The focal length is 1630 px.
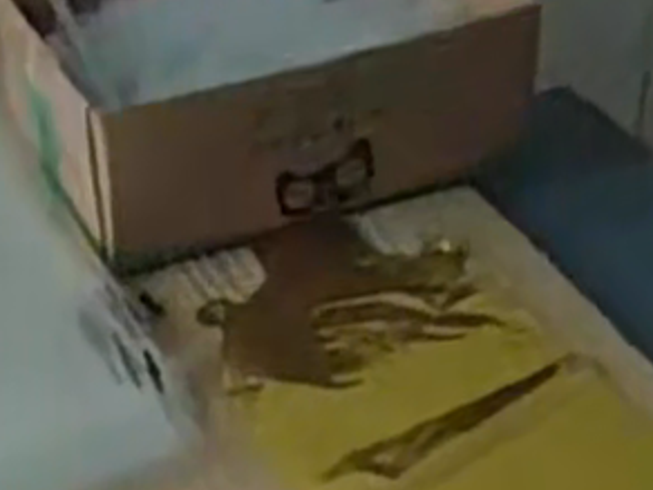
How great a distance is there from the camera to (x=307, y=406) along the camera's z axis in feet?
1.769

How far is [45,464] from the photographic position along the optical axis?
1.702 feet

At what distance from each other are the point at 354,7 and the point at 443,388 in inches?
6.91

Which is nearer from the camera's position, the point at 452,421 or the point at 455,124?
the point at 452,421

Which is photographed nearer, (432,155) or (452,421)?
(452,421)

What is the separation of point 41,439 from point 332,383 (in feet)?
0.324

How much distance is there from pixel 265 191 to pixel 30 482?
0.518 ft

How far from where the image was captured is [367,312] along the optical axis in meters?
0.582

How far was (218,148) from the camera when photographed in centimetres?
61.4

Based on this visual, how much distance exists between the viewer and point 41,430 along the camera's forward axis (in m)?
0.529

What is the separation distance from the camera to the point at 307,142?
0.618m

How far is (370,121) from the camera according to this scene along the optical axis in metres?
0.623

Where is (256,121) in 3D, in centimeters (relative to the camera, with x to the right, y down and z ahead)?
(-2.7, -4.6, 61.5)

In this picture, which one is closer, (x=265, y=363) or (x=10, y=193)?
(x=265, y=363)

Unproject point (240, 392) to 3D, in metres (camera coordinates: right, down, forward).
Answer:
(-0.029, 0.049, 0.544)

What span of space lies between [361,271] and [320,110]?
0.209 ft

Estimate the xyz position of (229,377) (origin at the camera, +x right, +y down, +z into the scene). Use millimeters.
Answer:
(-33, 45, 551)

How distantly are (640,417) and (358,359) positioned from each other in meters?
0.096

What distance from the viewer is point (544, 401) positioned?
53.8 cm

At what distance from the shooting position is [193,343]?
1.856ft

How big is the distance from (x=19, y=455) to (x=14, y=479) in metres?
0.011
